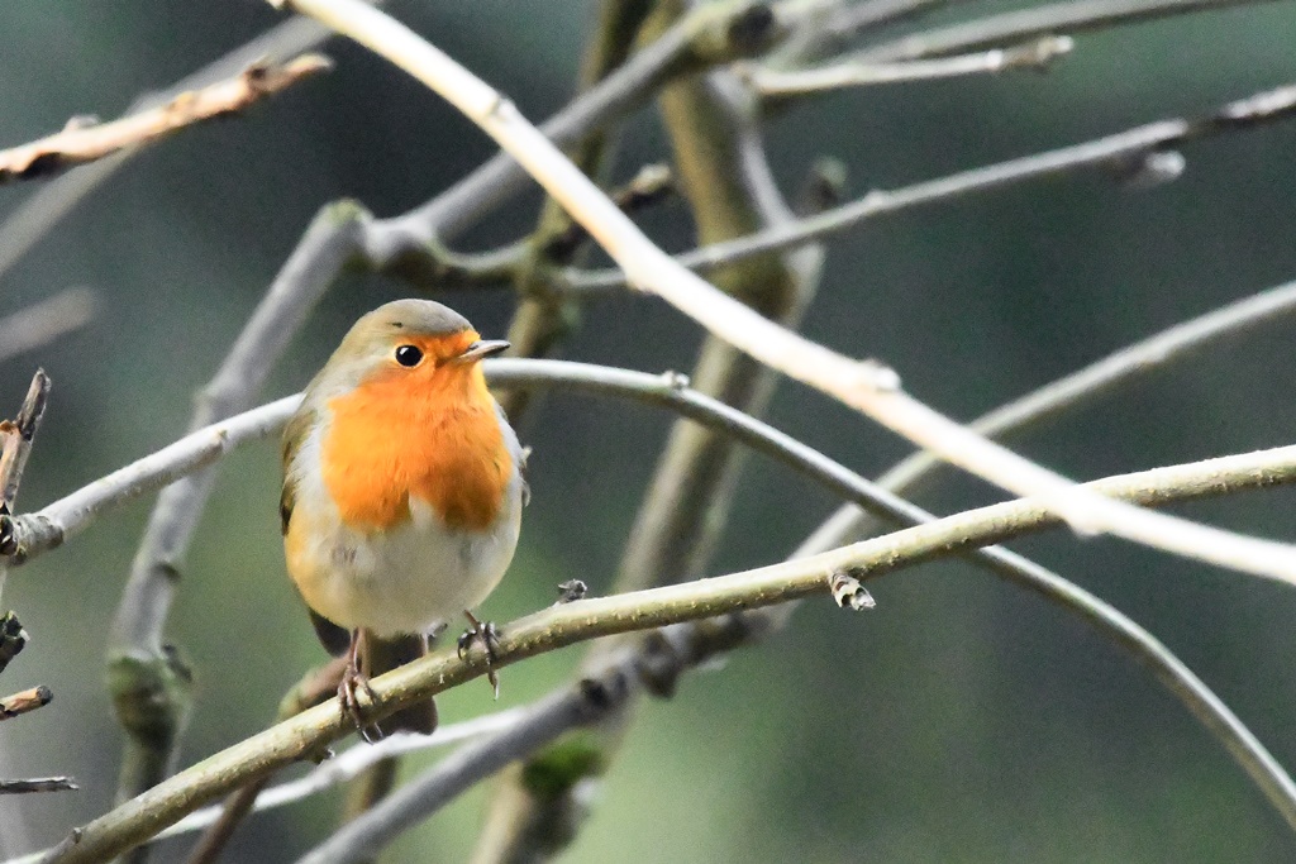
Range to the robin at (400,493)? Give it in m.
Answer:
approximately 0.557 metres
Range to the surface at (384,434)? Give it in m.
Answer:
approximately 0.566 metres
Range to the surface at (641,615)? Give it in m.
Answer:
approximately 0.431 metres
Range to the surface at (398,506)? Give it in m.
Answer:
approximately 0.557 metres
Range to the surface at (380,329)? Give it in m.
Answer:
approximately 0.587 metres
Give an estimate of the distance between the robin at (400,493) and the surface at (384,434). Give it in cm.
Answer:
approximately 1.8 centimetres
